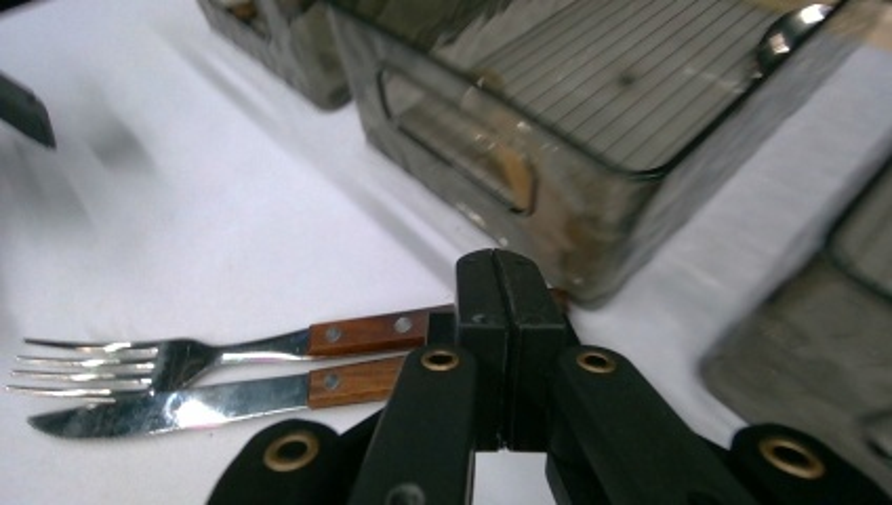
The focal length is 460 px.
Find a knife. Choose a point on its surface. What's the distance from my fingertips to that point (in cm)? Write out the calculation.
Where the fingertips would meet: at (481, 279), depth ≈ 11.2 cm
Knife: at (198, 407), depth ≈ 16.7 cm
Ahead = object depth − fingertip depth = 16.7 − 11.2 = 5.5 cm
Right of the fingertips ≈ -9.9 cm
Down from the fingertips ≈ 5.0 cm
Total distance = √(ahead² + right² + down²) = √(5.5² + (-9.9)² + 5.0²) = 12.4 cm
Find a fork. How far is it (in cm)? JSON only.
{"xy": [116, 369], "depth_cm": 18.0}
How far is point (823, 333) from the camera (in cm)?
10.7
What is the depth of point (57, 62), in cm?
31.9
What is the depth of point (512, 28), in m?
0.277
